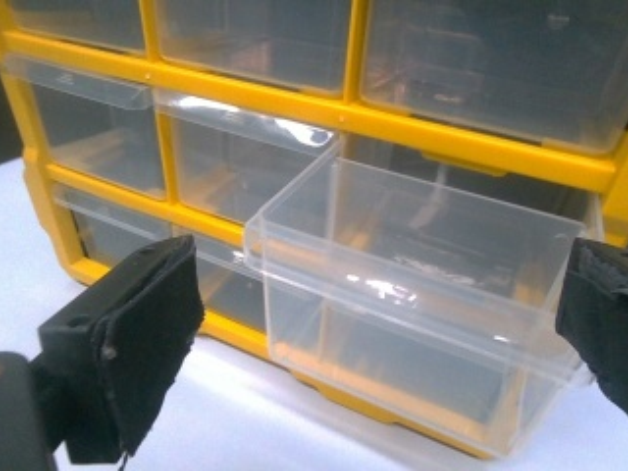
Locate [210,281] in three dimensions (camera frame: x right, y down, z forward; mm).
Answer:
(-78, 35, 330)

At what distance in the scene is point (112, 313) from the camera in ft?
0.224

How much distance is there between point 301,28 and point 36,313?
329 millimetres

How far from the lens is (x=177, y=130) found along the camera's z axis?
267 mm

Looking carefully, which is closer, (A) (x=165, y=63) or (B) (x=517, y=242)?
(B) (x=517, y=242)

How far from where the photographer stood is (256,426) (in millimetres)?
296

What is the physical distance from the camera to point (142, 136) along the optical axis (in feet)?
0.922

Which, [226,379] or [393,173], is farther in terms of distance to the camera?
[226,379]

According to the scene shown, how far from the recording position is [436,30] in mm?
177

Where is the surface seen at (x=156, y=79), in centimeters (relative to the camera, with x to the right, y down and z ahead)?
(-9.1, -9.0, 24.9)

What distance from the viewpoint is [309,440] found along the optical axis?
0.950 feet

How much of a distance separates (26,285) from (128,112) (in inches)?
8.88

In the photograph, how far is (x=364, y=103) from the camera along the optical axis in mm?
206

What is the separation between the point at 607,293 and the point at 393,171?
0.481 ft

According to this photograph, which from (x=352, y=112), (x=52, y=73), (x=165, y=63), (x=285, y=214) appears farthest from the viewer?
(x=52, y=73)

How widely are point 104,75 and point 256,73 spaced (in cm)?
10.5

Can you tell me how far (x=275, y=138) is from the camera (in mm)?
225
